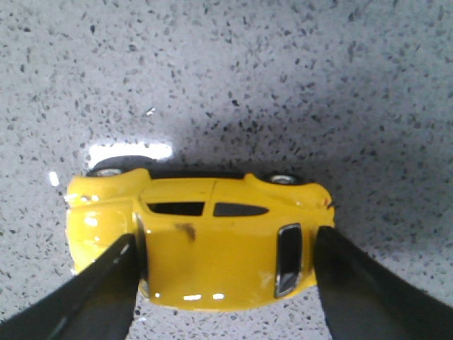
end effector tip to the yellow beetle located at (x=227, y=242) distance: 1.1 centimeters.
